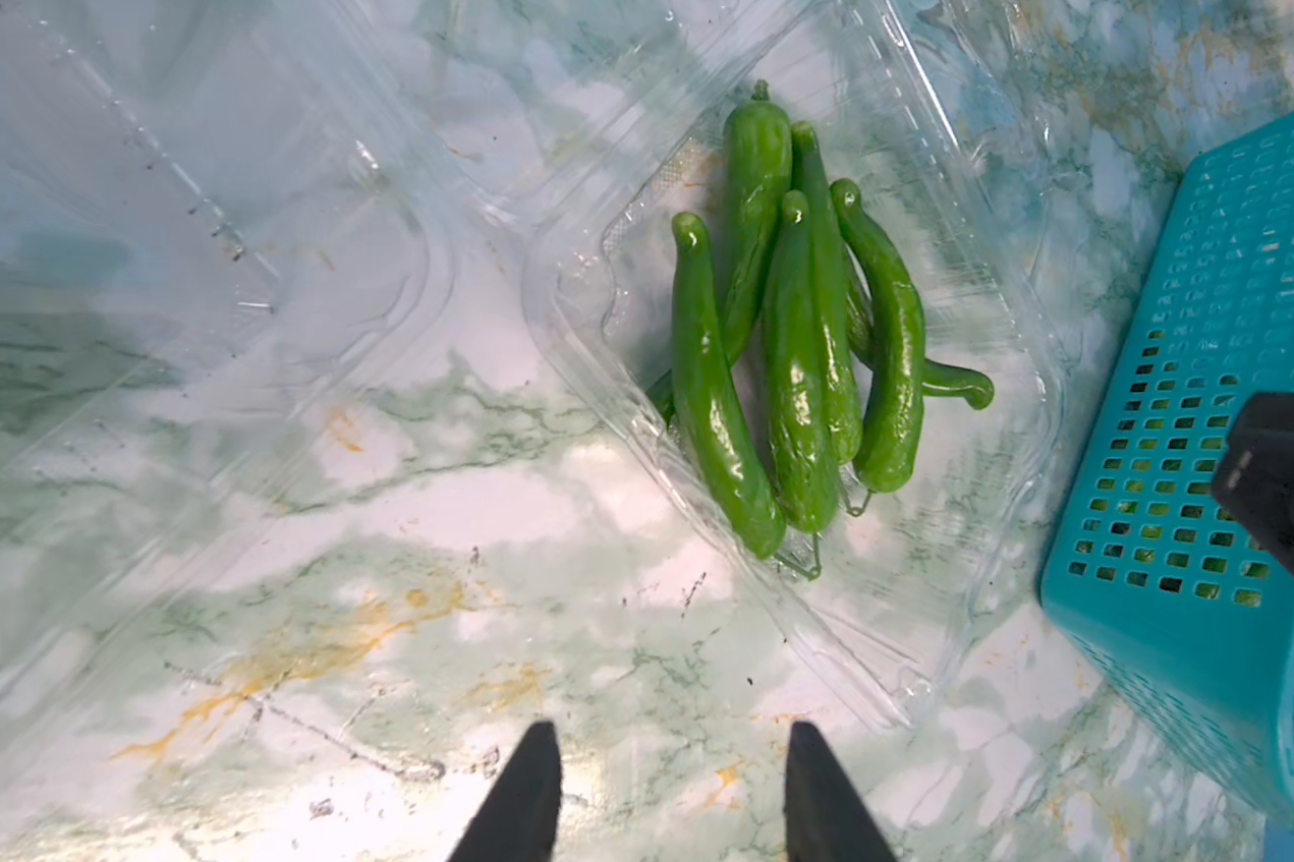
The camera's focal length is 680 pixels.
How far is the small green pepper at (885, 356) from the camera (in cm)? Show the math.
Real size ≈ 8.5 cm
Endpoints: (874, 220), (897, 489)
Size in the image = sqrt((897 - 874)^2 + (489 - 220)^2) = 270 px
Distance from the camera = focal length * real size / size in the image = 680 * 8.5 / 270 = 21.4 cm
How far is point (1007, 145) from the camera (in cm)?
31.1
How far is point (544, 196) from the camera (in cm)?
19.3
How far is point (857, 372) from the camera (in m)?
0.251
